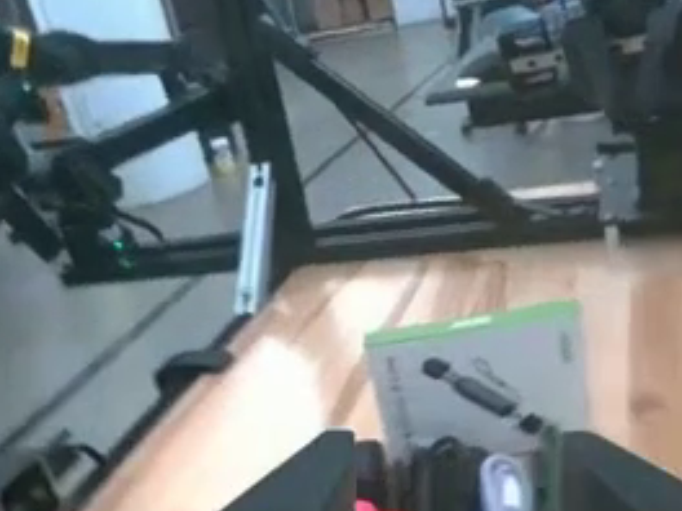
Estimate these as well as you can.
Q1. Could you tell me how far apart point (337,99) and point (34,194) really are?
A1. 325 mm

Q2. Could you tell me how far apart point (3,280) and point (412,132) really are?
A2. 3517 mm

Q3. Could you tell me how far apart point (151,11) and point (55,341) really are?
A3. 1554 mm

